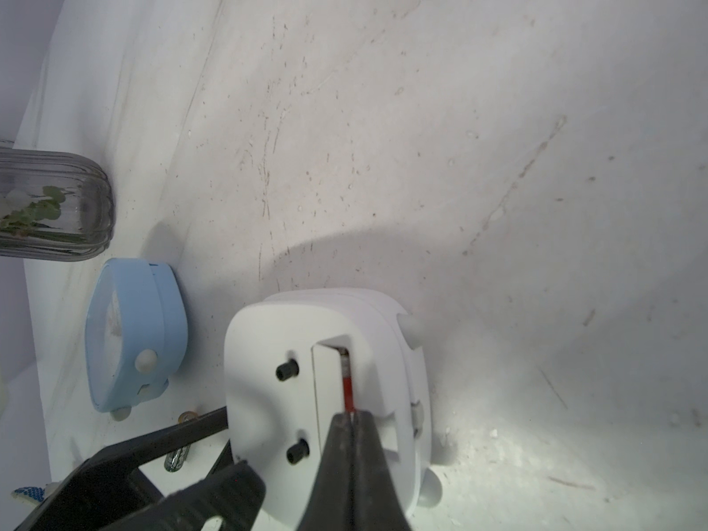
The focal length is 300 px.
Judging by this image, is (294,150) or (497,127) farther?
(294,150)

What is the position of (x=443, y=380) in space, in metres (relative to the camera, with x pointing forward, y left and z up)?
(0.127, -0.038, -0.045)

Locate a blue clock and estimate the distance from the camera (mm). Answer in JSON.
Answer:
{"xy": [132, 339], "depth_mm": 188}

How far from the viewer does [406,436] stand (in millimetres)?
100

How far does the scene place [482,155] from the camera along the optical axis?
11.4 centimetres

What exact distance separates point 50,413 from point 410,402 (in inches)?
25.66

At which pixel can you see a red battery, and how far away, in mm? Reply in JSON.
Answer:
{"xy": [347, 386], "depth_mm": 102}

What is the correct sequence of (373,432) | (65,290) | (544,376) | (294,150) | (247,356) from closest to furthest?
1. (373,432)
2. (544,376)
3. (247,356)
4. (294,150)
5. (65,290)

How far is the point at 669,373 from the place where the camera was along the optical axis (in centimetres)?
9.0

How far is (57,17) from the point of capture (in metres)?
0.370

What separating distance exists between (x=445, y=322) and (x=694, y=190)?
0.083 m

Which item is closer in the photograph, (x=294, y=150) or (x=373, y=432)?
(x=373, y=432)

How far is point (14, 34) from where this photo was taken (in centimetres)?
38.6

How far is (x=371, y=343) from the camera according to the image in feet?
0.324

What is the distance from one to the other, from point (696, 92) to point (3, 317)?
0.846 m

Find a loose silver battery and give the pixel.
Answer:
(177, 459)

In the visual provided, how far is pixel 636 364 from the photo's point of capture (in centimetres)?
9.4

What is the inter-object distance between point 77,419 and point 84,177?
317 mm

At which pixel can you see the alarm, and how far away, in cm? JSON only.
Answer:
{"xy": [270, 350], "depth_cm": 12.3}

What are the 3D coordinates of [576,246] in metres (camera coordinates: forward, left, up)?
(0.100, -0.074, 0.006)

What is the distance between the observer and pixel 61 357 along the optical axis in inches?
16.79
